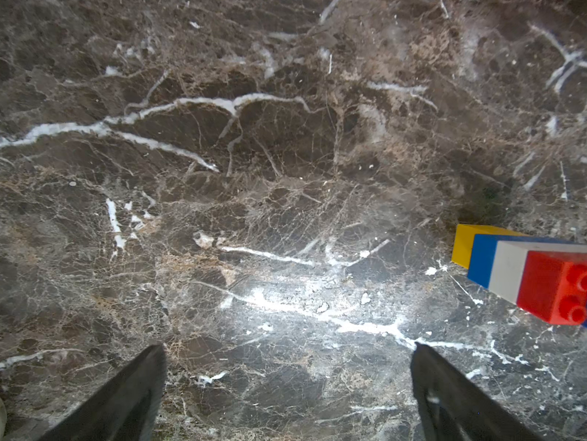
The camera sees point (258, 65) at a depth of 7.3 in.
In this photo, of point (80, 246) and point (478, 419), the more distant one is point (80, 246).
The scene depth at point (484, 76) is 7.9 in.
